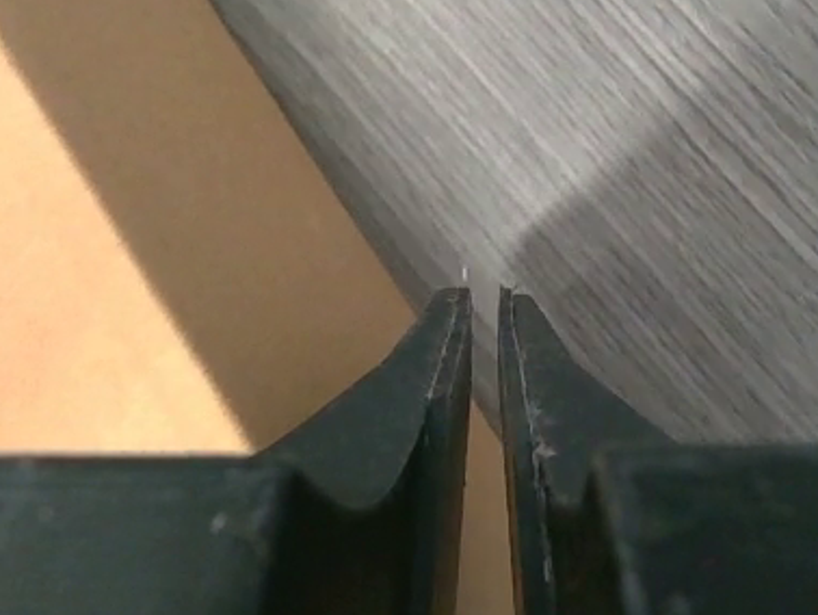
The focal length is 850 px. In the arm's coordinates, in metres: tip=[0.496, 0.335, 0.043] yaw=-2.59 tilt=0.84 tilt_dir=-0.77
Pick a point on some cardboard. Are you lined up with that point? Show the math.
Cardboard: pixel (83, 245)
Going straight down, the gripper lands at: (508, 281)
Offset right in the image: about -0.055 m
Offset up in the image: about 0.012 m
Image right, in the arm's axes = (cos(yaw), sin(yaw)) = (cos(-2.59), sin(-2.59)) = (-0.852, -0.524)
Image up, in the arm's axes = (-sin(yaw), cos(yaw)) = (0.524, -0.852)
Move = offset right * image right + offset up * image up = -0.055 * (-0.852, -0.524) + 0.012 * (0.524, -0.852) = (0.053, 0.019) m
Target = tip + move = (0.496, 0.335) + (0.053, 0.019) = (0.549, 0.354) m
Distance to move = sqrt(0.053^2 + 0.019^2) = 0.056 m
Lined up (within 0.02 m)? 0.056 >= 0.02, so no
